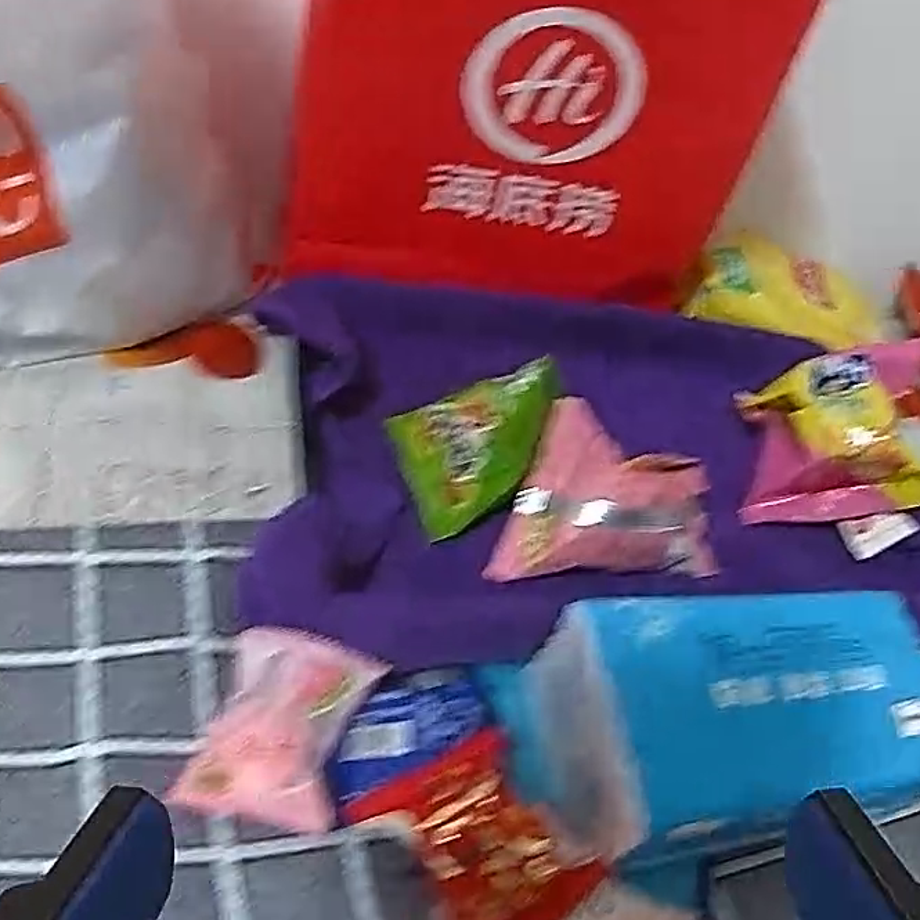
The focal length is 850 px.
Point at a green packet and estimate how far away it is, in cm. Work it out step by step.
Location: (462, 443)
Opposite edges: (406, 483), (544, 428)
Apparent size = sqrt((544 - 406)^2 + (483 - 428)^2) = 149 px
Actual size ≈ 6.4 cm
Depth = focal length * actual size / apparent size = 850 * 6.4 / 149 = 36.5 cm
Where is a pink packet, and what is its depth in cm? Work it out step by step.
Location: (594, 518)
Opposite edges: (597, 417), (600, 570)
Apparent size = sqrt((600 - 597)^2 + (570 - 417)^2) = 153 px
Actual size ≈ 6.2 cm
Depth = focal length * actual size / apparent size = 850 * 6.2 / 153 = 34.4 cm
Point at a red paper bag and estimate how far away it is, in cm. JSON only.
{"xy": [552, 64], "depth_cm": 34.0}
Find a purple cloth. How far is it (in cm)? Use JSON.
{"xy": [635, 353], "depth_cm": 46.4}
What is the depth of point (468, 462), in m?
0.349
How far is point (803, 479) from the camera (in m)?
0.398
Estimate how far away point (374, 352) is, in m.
0.421
